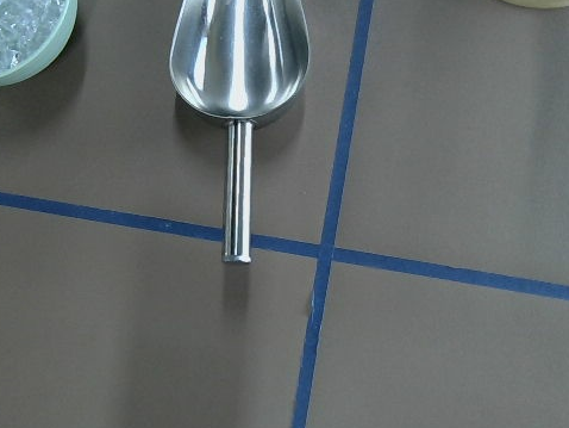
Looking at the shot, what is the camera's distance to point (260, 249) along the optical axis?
1.322 feet

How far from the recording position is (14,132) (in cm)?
41.4

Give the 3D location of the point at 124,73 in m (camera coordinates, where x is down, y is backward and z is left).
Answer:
(-0.109, -0.418, 0.124)

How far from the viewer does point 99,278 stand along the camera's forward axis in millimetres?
402

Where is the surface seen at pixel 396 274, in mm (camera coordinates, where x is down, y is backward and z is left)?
(43, -400, -80)

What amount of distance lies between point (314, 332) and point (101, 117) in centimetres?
22.7

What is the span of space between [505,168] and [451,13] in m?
0.12

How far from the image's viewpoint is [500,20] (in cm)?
41.9

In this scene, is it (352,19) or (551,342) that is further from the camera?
(352,19)

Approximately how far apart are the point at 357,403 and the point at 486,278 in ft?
0.41

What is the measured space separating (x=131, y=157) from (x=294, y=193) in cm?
12.6

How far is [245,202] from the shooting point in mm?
355

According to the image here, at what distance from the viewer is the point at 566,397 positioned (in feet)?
1.28

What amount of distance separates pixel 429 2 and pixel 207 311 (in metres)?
0.28

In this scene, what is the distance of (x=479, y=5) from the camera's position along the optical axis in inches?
16.57

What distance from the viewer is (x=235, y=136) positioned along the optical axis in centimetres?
36.5

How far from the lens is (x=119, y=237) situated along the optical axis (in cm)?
40.5

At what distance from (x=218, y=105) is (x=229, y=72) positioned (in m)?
0.03

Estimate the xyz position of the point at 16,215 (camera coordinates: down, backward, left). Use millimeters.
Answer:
(1, -407, 204)
